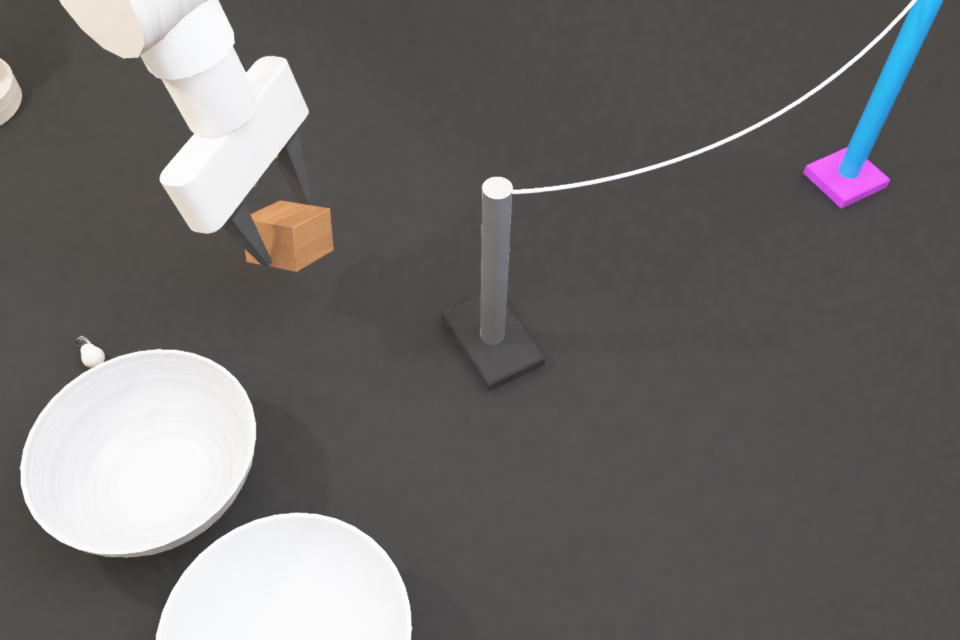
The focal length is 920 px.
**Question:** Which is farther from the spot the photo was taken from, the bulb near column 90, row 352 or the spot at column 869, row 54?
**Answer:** spot at column 869, row 54

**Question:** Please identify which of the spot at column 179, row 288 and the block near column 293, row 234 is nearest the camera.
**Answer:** block near column 293, row 234

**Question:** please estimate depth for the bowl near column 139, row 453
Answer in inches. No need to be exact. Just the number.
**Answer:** 31

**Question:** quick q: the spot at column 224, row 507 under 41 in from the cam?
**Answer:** yes

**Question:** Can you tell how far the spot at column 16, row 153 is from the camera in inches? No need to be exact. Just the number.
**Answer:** 40

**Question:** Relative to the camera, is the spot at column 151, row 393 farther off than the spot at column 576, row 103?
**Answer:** no

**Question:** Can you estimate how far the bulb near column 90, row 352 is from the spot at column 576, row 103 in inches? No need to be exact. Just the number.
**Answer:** 23

